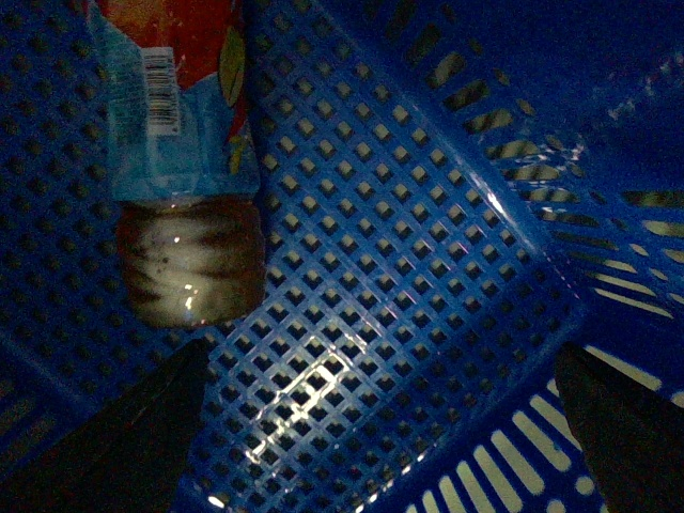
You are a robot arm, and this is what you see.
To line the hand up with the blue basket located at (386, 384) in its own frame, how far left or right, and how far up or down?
0.018 m to the right, 0.118 m down
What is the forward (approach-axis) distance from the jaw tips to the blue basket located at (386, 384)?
0.105 m
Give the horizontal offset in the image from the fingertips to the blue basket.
0.018 m to the right
